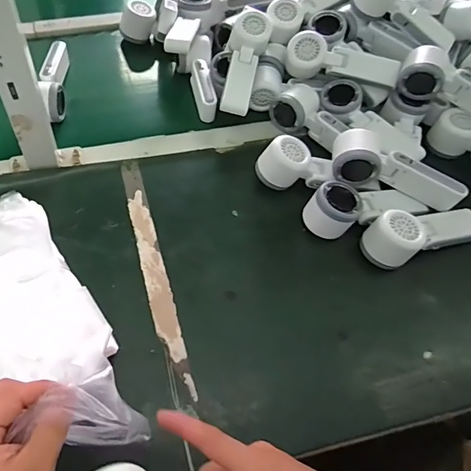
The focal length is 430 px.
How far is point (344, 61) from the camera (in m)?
0.618
